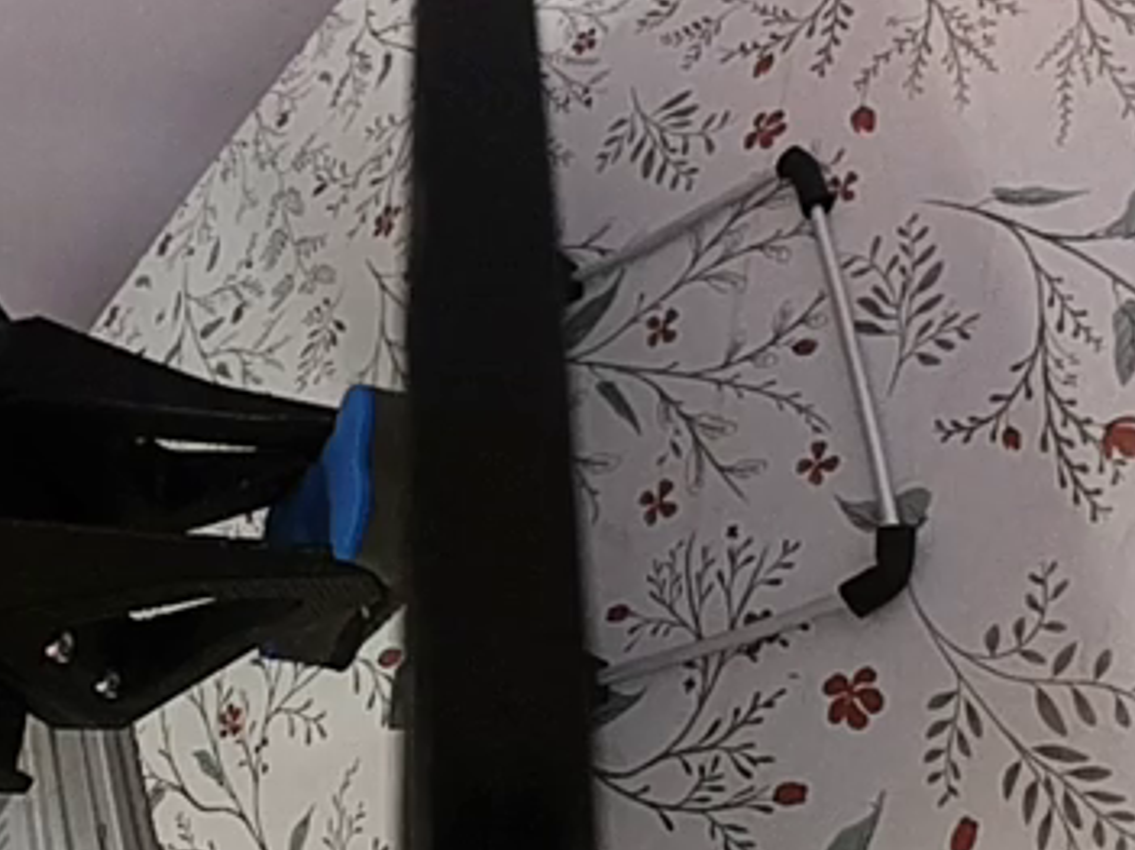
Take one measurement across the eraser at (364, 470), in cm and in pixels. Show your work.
Physical span ≈ 3.3 cm
Edge pixels: (333, 554), (394, 391)
Span in the image = sqrt((394 - 333)^2 + (554 - 391)^2) = 174 px
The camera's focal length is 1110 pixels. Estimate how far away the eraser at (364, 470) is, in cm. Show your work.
Depth = focal length * physical span / span in the image = 1110 * 3.3 / 174 = 21.1 cm
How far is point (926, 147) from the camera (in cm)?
30.8
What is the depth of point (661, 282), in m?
0.368
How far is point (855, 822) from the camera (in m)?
0.243
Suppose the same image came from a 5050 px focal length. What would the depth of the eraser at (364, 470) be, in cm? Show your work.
Depth = focal length * physical span / span in the image = 5050 * 3.3 / 174 = 95.8 cm
